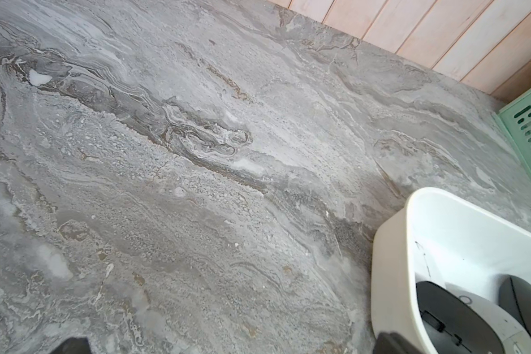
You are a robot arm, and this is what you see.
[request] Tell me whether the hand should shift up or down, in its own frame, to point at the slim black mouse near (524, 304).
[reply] Down
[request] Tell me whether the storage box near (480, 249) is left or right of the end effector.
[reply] Right
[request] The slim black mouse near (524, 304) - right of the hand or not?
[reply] Yes
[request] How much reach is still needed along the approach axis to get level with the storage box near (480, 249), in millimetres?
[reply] About 184 millimetres
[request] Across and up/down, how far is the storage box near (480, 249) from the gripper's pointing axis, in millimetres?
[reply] 258 millimetres right and 119 millimetres down
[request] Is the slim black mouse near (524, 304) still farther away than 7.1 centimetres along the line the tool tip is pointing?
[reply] Yes
